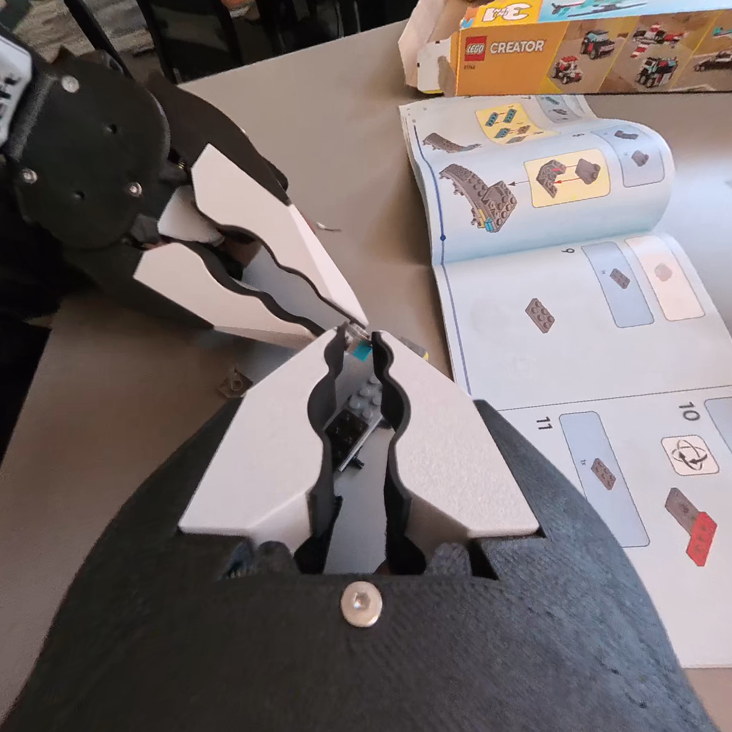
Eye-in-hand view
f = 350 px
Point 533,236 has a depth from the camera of 201 mm.
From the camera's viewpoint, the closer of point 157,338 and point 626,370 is point 626,370.
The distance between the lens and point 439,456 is 80 mm.
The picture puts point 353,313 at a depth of 168 mm.
